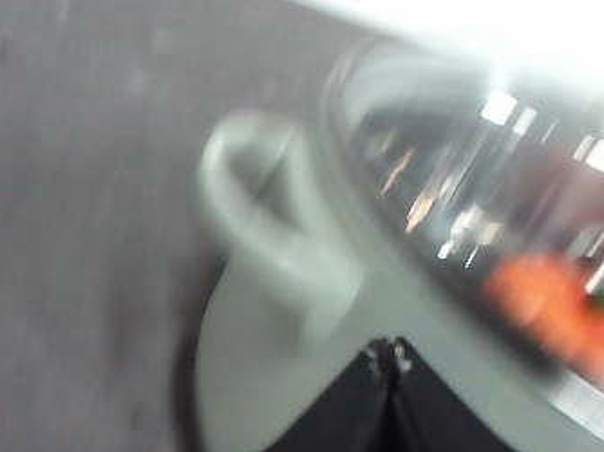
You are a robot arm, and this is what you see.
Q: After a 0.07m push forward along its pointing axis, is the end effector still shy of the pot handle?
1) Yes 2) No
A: 1)
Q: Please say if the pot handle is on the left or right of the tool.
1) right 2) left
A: 2)
